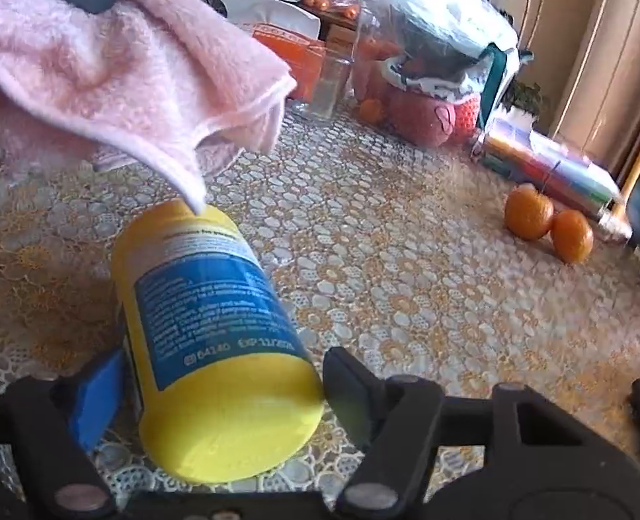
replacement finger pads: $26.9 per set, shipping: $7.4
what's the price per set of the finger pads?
$26.9
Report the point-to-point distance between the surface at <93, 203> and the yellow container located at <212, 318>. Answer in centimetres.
~19.4 cm
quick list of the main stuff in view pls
Yellow bottle, pink cloth, two oranges, clear bag, patterned tablecloth, black gripper
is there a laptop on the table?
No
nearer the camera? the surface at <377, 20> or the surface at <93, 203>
the surface at <93, 203>
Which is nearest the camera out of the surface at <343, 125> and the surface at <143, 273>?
the surface at <143, 273>
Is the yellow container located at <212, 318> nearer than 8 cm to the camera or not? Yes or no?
no
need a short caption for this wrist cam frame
Gripper at a yellow bottle on a patterned tablecloth
